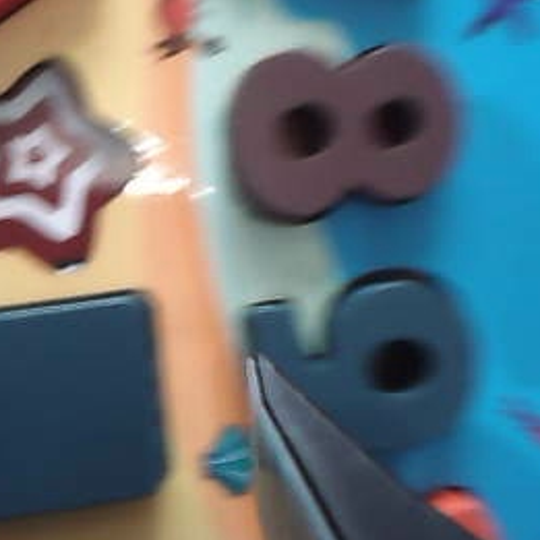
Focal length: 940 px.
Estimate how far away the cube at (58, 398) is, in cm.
14.4
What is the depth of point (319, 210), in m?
0.154
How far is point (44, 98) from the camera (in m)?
0.160
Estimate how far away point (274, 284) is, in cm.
16.3
